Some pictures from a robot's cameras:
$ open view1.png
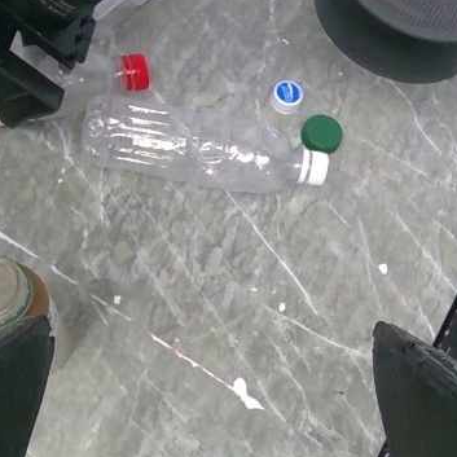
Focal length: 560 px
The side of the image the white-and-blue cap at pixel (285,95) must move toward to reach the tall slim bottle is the left.
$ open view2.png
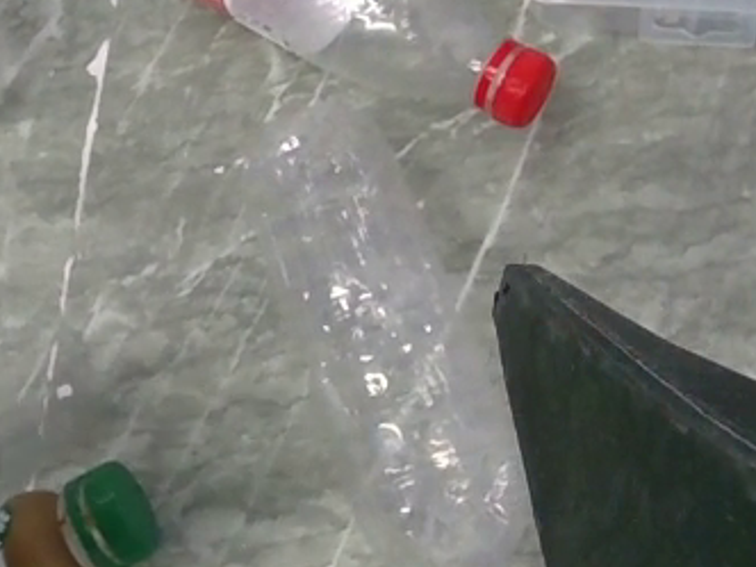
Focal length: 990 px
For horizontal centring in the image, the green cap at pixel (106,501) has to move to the right.
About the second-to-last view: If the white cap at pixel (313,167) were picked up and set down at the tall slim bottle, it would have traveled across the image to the left.
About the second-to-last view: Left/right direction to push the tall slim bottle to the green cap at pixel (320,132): right.
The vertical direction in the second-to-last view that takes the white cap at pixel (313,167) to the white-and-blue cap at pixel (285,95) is up.
